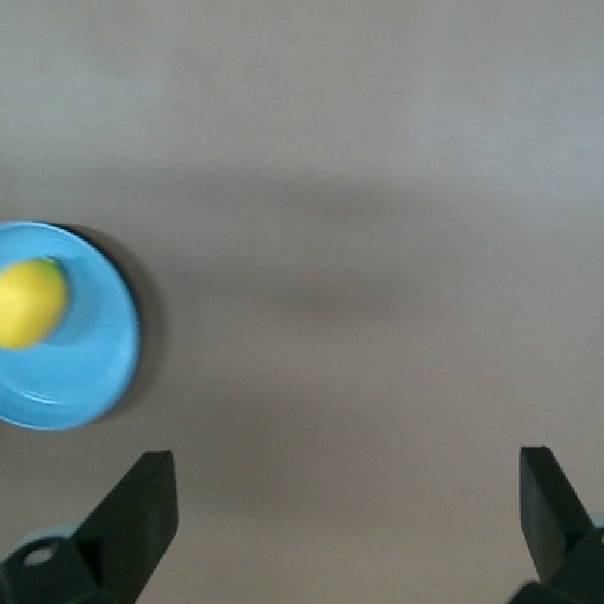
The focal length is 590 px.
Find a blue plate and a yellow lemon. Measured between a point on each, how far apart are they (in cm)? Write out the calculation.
Blue plate: at (59, 383), depth ≈ 55.8 cm
Yellow lemon: at (18, 308), depth ≈ 49.8 cm
Difference across the image ≈ 7.9 cm
Depth difference = 55.8 − 49.8 = 6.0 cm
Distance = √(difference across the image² + depth difference²) = √(7.9² + 6.0²) = 9.9 cm
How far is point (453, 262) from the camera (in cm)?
51.0
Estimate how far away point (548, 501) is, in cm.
12.2
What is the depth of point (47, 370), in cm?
55.8
